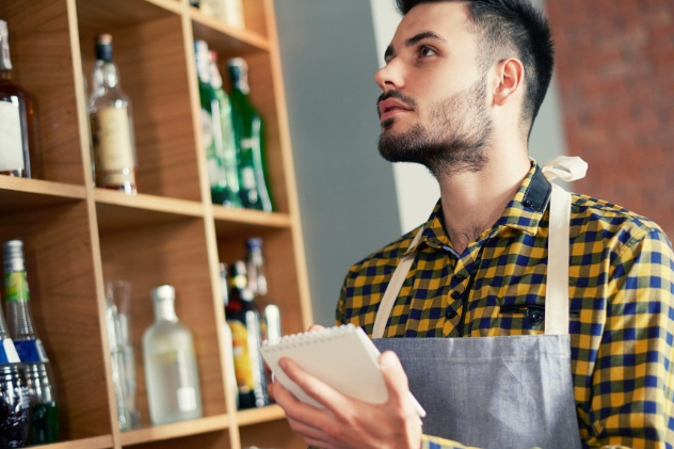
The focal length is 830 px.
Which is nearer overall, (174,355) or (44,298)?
(44,298)

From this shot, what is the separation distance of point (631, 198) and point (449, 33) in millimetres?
2371

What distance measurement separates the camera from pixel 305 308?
2.11 metres

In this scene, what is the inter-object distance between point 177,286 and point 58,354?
1.27ft

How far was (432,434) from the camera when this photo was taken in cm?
115

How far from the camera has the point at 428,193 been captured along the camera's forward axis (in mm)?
2040

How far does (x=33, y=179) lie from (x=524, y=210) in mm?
804

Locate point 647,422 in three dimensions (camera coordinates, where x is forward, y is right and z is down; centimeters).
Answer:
(98, 37, 24)

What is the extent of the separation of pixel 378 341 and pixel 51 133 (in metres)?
0.75

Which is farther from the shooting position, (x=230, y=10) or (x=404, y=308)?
(x=230, y=10)

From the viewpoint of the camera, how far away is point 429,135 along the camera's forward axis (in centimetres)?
134

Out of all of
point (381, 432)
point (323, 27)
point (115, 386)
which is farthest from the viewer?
point (323, 27)

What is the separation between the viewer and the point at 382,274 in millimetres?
1442

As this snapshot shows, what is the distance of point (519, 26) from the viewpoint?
4.88 feet

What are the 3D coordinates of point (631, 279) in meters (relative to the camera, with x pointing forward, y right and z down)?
(1.07, 0.38, 0.07)

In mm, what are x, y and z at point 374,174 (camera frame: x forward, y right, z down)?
(1992, 91, -120)

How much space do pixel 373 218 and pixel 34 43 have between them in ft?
2.77

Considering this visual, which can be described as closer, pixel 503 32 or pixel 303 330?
pixel 503 32

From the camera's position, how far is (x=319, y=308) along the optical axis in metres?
2.13

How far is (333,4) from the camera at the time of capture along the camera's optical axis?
207 cm

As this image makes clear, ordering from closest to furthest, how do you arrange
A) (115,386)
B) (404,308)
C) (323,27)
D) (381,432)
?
1. (381,432)
2. (404,308)
3. (115,386)
4. (323,27)

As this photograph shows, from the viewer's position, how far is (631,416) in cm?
99

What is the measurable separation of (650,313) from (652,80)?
9.09ft
